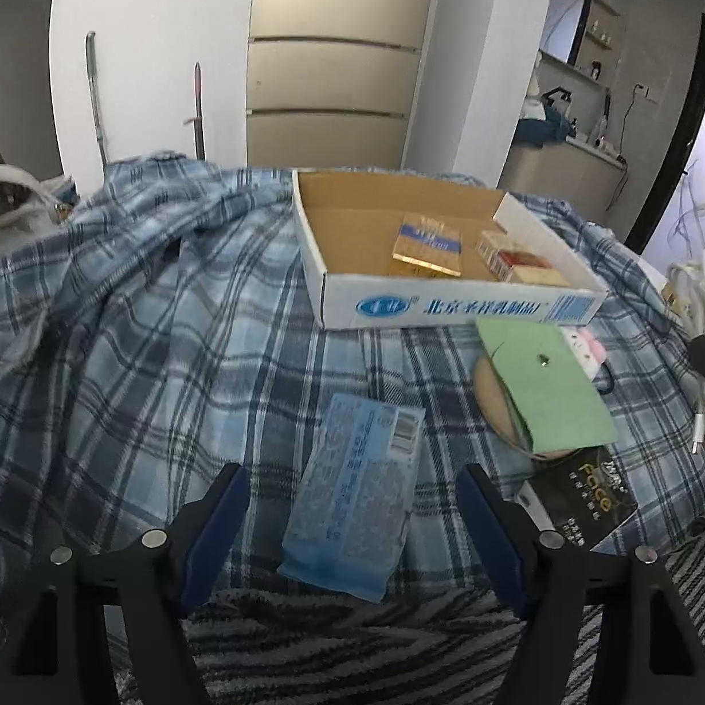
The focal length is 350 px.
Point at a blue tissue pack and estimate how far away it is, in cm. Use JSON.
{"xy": [353, 492], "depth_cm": 12.4}
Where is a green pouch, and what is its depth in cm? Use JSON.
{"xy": [544, 384], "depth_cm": 17.4}
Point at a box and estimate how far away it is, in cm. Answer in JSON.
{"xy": [445, 310], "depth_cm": 21.3}
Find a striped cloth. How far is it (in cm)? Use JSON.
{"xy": [353, 665], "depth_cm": 7.9}
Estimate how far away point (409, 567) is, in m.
0.13
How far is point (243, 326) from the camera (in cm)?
20.5
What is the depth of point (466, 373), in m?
0.21
